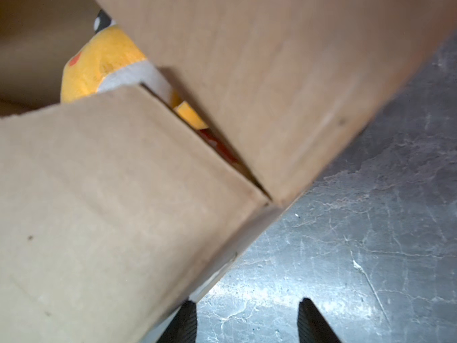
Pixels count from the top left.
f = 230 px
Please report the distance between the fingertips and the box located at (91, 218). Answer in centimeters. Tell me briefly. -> 6.6 cm, roughly.
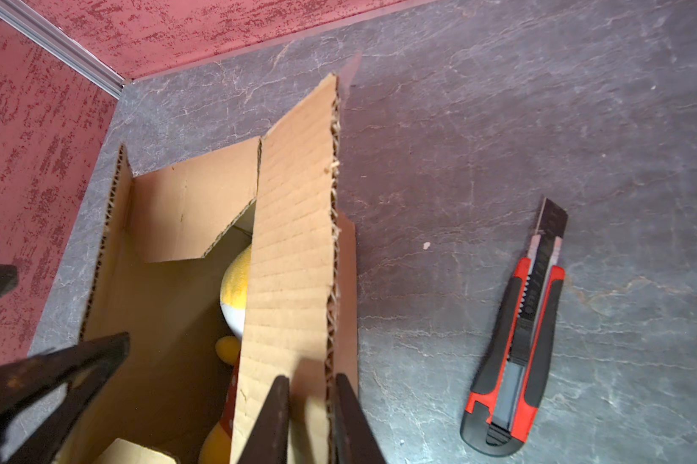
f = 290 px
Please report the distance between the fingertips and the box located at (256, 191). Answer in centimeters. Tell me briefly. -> 9.8 cm, roughly.
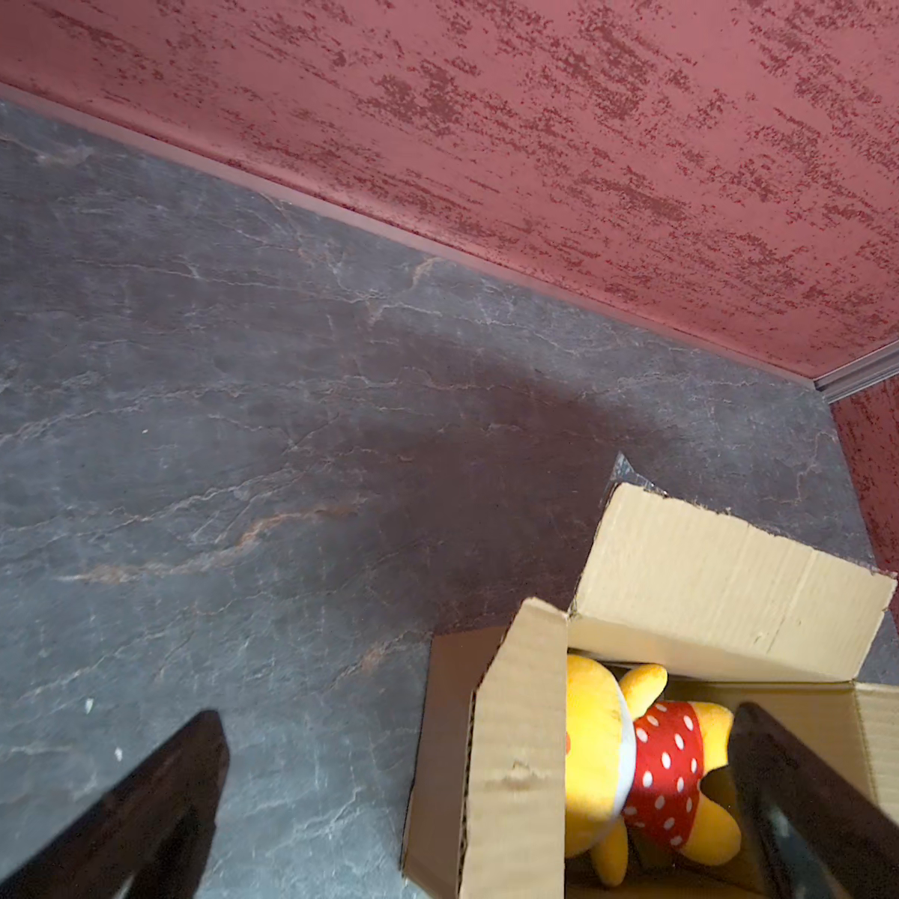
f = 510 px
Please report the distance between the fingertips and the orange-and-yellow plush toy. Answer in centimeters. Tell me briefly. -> 30.2 cm, roughly.
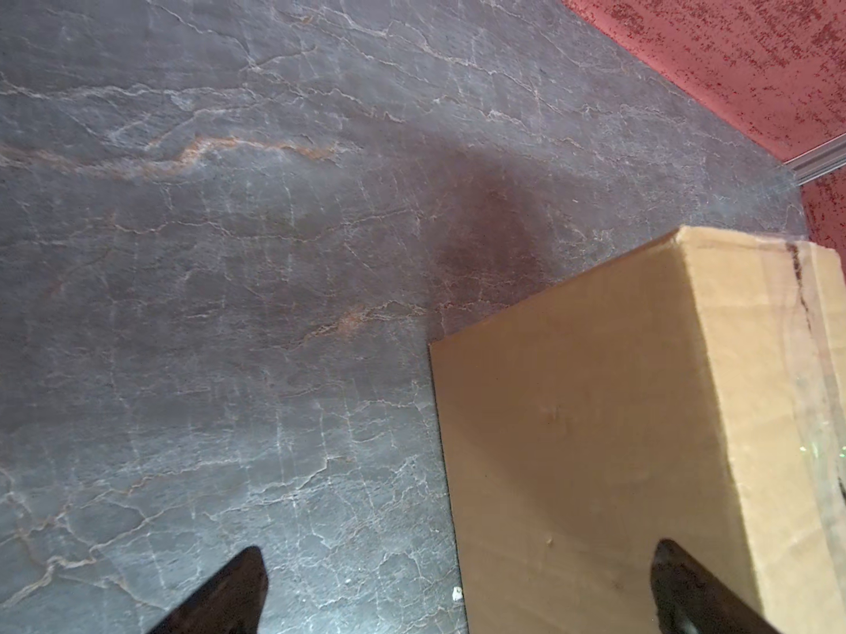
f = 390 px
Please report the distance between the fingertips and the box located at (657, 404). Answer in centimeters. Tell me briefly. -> 7.7 cm, roughly.
